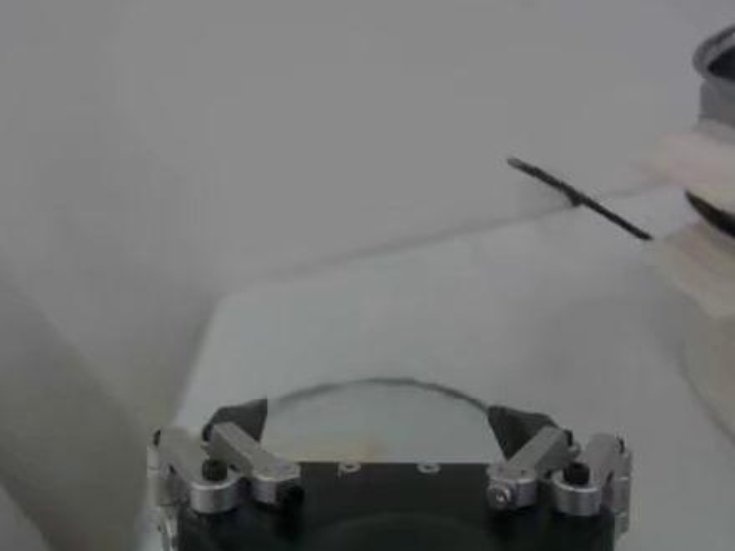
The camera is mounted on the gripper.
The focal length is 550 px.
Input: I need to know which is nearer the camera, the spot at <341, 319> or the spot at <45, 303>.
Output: The spot at <341, 319>
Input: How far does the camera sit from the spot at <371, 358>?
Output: 0.507 meters
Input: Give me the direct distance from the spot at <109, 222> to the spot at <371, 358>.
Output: 0.354 meters
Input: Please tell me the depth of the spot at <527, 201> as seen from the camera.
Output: 0.666 meters
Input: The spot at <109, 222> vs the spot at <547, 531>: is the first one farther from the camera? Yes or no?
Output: Yes
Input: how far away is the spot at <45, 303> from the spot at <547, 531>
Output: 0.693 meters
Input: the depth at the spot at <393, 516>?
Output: 0.139 meters
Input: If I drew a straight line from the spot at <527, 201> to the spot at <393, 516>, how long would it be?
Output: 0.578 meters
